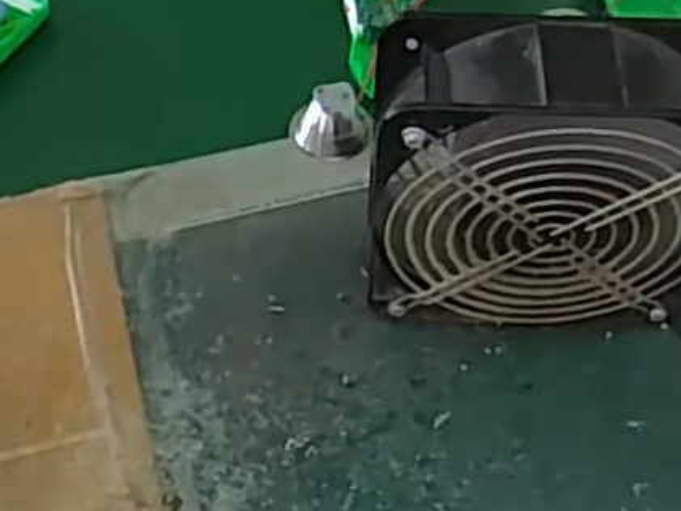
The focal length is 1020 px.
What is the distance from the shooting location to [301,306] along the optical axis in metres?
0.473

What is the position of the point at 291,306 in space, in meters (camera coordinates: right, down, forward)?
(-0.022, 0.024, 0.473)

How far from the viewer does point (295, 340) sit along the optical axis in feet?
1.525

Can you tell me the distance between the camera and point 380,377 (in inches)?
17.95

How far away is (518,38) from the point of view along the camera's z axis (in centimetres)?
36.8

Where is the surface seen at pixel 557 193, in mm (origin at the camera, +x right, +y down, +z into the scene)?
(83, -24, 386)

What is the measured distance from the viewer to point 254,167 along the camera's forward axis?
1.685ft

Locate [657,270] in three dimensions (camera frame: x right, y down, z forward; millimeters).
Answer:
(133, 6, 422)

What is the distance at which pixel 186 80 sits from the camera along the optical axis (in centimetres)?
92.3

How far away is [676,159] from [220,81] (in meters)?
0.613

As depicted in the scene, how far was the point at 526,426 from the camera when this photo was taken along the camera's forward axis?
443 mm

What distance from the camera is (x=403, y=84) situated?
0.389m

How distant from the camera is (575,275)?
0.429 m

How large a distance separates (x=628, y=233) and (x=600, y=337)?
0.249 feet

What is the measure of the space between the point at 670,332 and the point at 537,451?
0.087 m
